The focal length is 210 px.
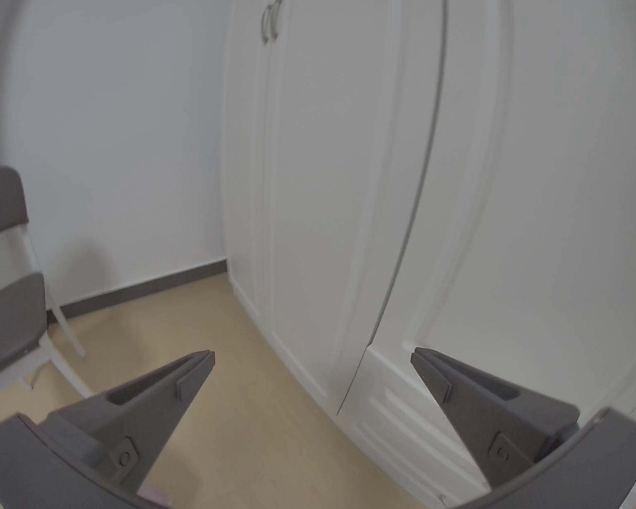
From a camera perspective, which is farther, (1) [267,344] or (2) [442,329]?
(1) [267,344]

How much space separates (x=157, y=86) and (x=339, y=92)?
87.5 centimetres

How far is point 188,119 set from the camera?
0.738m

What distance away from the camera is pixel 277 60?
1.155 feet

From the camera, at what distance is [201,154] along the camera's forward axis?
0.851 meters

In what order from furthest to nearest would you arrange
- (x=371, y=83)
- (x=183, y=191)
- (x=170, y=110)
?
1. (x=183, y=191)
2. (x=170, y=110)
3. (x=371, y=83)

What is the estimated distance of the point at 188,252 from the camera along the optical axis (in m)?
1.004

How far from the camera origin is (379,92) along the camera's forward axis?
23.1cm

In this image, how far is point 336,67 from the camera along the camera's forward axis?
26.2 cm

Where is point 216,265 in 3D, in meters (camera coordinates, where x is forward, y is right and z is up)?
(1.149, -0.585, -0.066)

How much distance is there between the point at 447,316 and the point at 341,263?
7.40 inches

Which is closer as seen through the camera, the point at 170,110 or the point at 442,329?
the point at 442,329

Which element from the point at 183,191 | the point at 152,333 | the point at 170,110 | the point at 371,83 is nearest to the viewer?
the point at 371,83

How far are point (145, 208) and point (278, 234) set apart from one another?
747 mm

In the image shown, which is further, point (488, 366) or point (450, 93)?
point (488, 366)

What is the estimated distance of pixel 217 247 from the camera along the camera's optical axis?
1.111 m

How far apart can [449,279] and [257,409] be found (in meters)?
0.699

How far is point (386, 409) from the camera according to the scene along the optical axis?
358 millimetres

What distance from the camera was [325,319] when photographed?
1.468ft

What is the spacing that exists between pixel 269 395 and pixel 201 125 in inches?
44.80

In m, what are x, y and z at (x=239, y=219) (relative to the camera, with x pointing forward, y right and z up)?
(0.689, -0.267, 0.118)

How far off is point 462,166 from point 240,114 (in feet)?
1.950

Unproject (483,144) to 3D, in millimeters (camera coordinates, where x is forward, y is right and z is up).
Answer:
(166, 167, 109)
